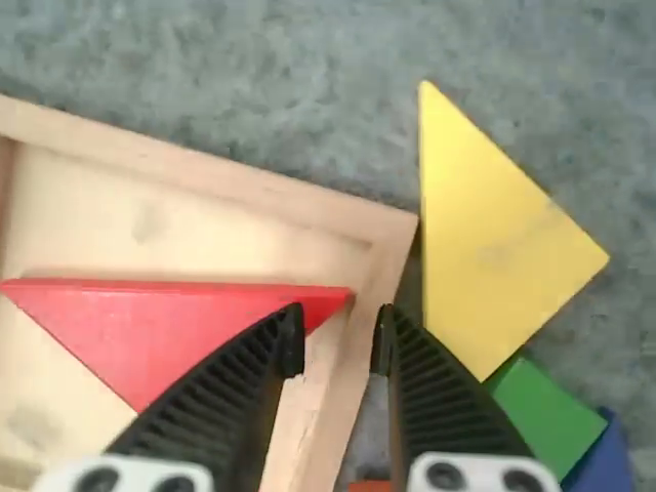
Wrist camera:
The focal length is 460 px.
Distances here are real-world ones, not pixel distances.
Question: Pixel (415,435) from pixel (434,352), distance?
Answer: Straight line: 1.1 inches.

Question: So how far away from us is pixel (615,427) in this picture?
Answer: Depth: 5.3 inches.

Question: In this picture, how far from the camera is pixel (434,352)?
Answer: Pixel (434,352) sits about 4.3 inches away.

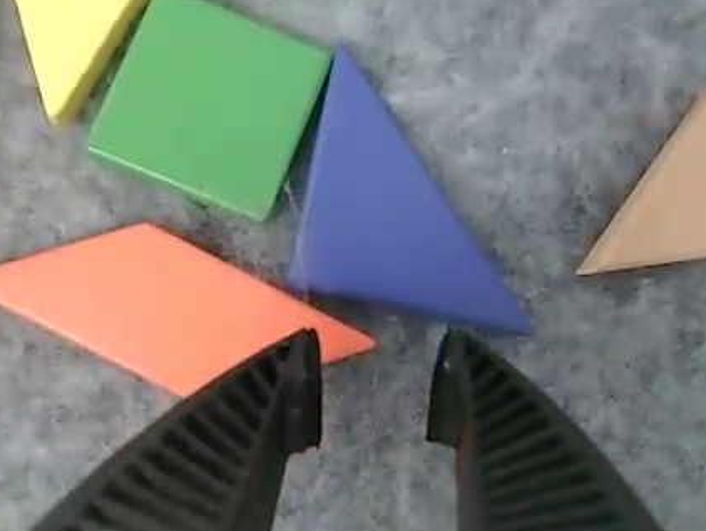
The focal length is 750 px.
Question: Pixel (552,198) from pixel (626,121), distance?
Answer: Straight line: 0.9 inches.

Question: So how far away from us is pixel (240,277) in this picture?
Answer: Depth: 5.5 inches.

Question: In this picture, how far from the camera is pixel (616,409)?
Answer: Pixel (616,409) sits about 6.0 inches away.

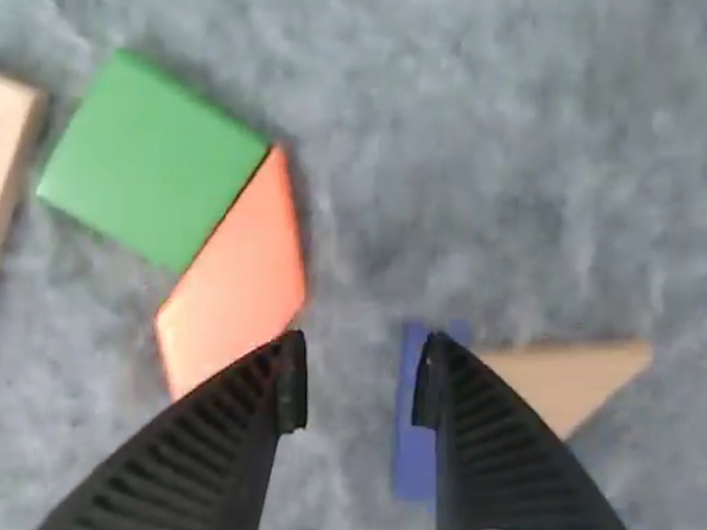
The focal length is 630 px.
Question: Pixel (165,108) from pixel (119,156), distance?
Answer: Straight line: 0.6 inches.

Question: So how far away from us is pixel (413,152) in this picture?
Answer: Depth: 5.7 inches.

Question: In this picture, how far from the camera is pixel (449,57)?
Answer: Pixel (449,57) sits about 5.5 inches away.

